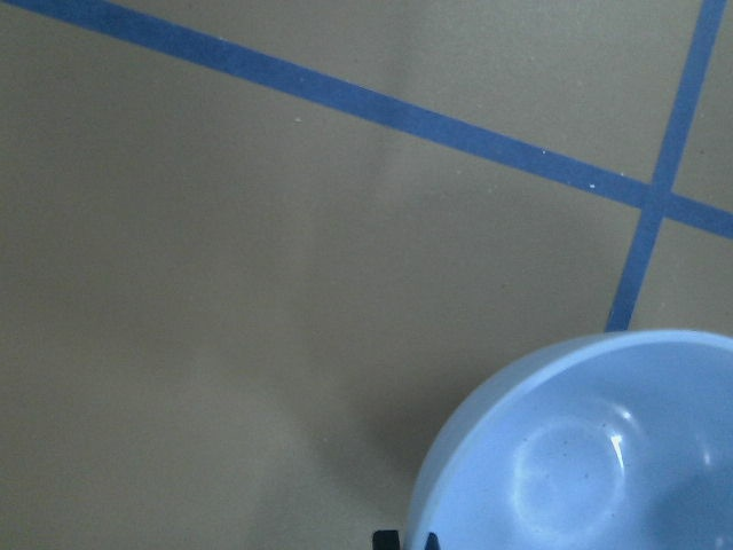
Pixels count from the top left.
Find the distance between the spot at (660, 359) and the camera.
The spot at (660, 359) lies at roughly 170 millimeters from the camera.
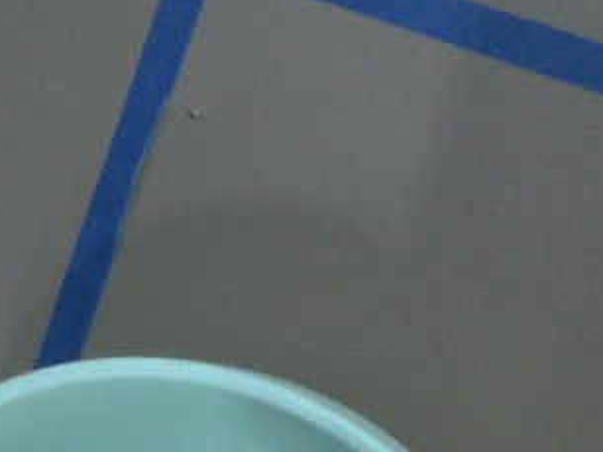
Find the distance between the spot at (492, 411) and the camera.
The spot at (492, 411) lies at roughly 192 millimeters from the camera.
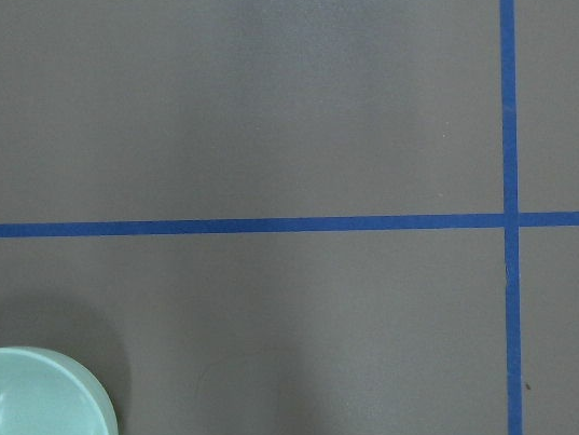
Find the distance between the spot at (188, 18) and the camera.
The spot at (188, 18) lies at roughly 364 millimeters from the camera.
